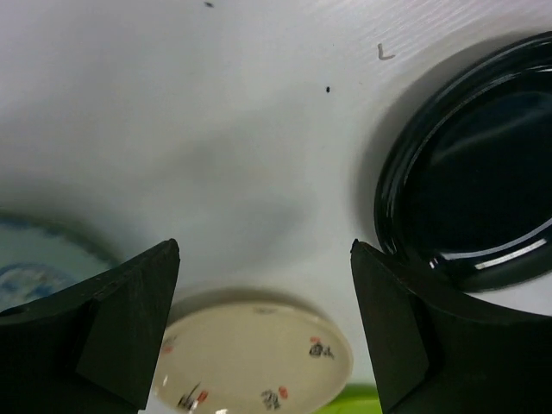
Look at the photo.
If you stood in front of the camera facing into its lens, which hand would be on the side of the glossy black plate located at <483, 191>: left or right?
left

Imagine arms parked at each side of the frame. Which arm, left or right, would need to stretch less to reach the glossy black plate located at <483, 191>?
right

